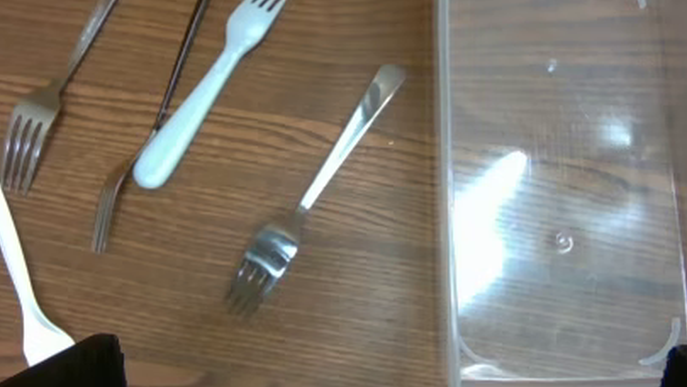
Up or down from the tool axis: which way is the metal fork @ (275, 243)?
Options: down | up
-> down
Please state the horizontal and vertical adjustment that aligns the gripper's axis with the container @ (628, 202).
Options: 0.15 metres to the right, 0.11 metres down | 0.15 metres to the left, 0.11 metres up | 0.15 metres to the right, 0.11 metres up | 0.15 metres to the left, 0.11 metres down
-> 0.15 metres to the right, 0.11 metres down
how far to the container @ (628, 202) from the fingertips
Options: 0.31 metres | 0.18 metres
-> 0.31 metres
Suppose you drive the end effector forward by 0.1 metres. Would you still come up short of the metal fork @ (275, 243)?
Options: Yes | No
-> Yes
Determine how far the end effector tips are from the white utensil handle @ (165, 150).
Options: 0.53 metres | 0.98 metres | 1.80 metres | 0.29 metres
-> 0.29 metres
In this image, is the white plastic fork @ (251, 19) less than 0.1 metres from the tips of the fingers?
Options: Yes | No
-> No
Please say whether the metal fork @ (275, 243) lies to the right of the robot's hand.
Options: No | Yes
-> No
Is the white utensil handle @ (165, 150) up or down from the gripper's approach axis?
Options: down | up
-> down
